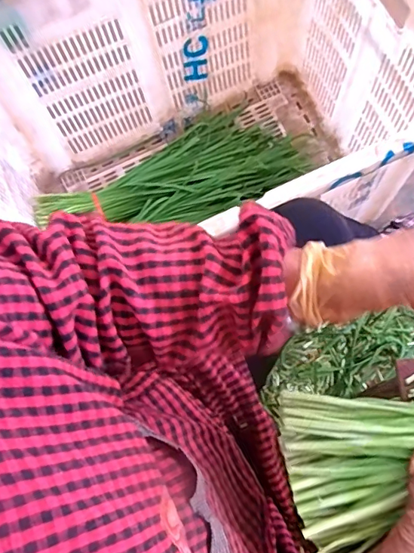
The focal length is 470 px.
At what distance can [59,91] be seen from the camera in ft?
2.85

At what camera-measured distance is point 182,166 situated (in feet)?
2.90

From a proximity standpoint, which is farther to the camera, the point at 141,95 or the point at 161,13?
the point at 141,95

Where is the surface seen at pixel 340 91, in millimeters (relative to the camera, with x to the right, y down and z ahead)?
(247, -333, 892)

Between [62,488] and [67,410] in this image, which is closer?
[62,488]

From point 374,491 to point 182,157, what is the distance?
0.69m

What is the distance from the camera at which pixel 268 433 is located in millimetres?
507

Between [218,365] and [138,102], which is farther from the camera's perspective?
[138,102]

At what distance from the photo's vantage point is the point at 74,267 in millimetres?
319

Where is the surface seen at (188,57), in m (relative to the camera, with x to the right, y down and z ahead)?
(-0.029, -0.388, 0.914)

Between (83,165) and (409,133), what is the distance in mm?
638

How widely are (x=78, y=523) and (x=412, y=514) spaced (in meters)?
0.23

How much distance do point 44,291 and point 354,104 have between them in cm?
74.1

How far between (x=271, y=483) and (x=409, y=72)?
607 mm

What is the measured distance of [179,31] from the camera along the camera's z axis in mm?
865

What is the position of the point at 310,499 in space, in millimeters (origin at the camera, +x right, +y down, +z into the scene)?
(81, 174, 347)

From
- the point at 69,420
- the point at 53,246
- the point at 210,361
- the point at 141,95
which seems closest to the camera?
the point at 69,420

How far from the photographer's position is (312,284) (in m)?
0.30

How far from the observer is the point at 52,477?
0.771 feet

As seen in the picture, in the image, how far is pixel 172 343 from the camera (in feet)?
1.12

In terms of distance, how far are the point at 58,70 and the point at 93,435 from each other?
28.43 inches

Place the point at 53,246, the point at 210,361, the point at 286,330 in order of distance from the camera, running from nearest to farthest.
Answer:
the point at 53,246, the point at 210,361, the point at 286,330

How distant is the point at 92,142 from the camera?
0.98m
